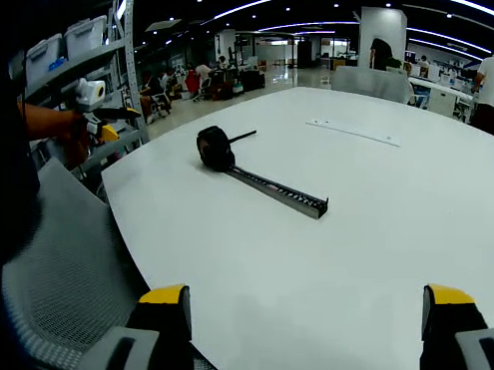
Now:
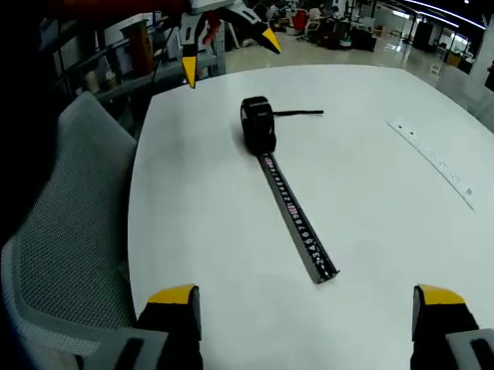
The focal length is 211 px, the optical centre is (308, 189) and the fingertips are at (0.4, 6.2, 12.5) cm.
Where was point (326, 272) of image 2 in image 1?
[321, 206]
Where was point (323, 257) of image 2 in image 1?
[313, 200]
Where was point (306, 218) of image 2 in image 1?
[286, 187]
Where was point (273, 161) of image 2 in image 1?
[239, 169]
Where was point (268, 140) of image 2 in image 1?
[228, 157]
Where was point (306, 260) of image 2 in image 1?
[302, 208]
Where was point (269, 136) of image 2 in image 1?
[228, 154]
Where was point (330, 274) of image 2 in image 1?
[325, 207]
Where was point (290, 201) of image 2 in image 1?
[267, 183]
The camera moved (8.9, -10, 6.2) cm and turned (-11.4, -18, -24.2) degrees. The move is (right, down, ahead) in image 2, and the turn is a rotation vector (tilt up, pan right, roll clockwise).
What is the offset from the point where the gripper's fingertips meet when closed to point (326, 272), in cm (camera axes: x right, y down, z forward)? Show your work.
In image 1: (321, 206)
Lens distortion: small
With the camera's turn undone = (321, 206) rotated by (11.4, 18, 24.2) degrees = (390, 183)
Disparity in y = 183 − 272 = -89 px
Pixels from centre = 183 − 189 = -6 px
Depth = (focal length × move down − pixels from centre × move ahead) ÷ disparity = (211 × (-10) − (-6) × 6.2) ÷ (-89) = (-2110 − (-37.2)) ÷ (-89) = -2072.8 ÷ (-89) = 23.3 cm
Right of the camera ≈ 2.1 cm
Down from the camera ≈ 9.8 cm
From the fingertips = (right, down, depth) − fingertips = (2.1, 9.8, 23.3) − (0.4, 6.2, 12.5) = (1.7, 3.6, 10.8) cm
Between the fingers? no
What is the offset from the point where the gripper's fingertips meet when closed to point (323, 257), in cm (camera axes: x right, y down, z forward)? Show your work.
In image 1: (313, 200)
Lens distortion: small
With the camera's turn undone = (313, 200) rotated by (11.4, 18, 24.2) degrees = (384, 174)
Disparity in y = 174 − 257 = -83 px
Pixels from centre = 174 − 189 = -15 px
Depth = (focal length × move down − pixels from centre × move ahead) ÷ disparity = (211 × (-10) − (-15) × 6.2) ÷ (-83) = (-2110 − (-93)) ÷ (-83) = -2017 ÷ (-83) = 24.3 cm
Right of the camera ≈ 1.9 cm
Down from the camera ≈ 8.2 cm
From the fingertips = (right, down, depth) − fingertips = (1.9, 8.2, 24.3) − (0.4, 6.2, 12.5) = (1.5, 2.0, 11.8) cm
Between the fingers? no
